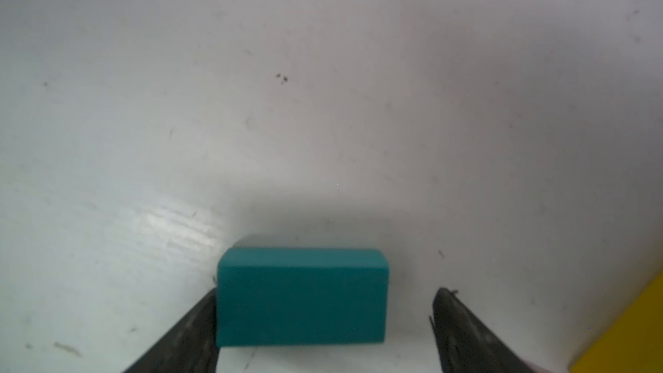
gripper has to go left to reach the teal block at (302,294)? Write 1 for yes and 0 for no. 1
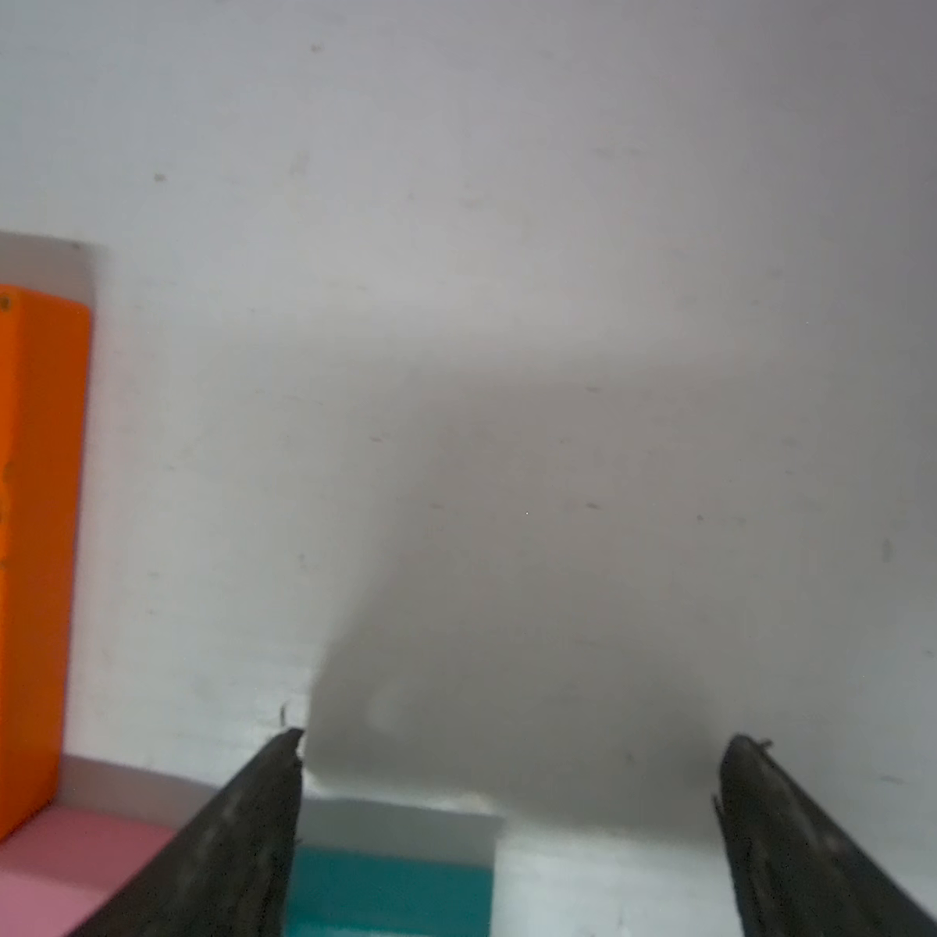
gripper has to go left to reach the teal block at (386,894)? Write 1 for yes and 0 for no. 1
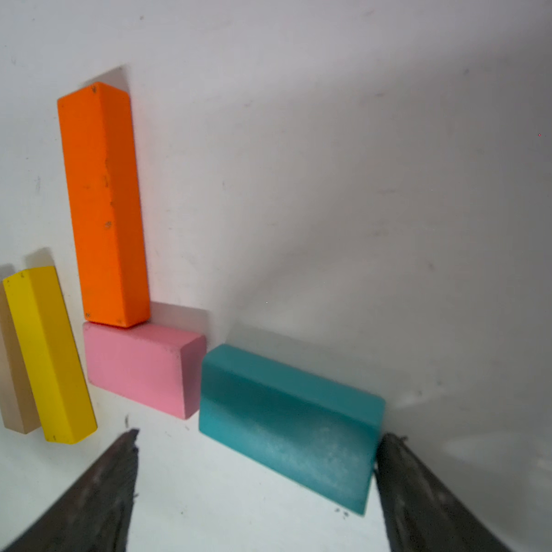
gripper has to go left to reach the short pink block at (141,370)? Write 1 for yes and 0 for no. 1
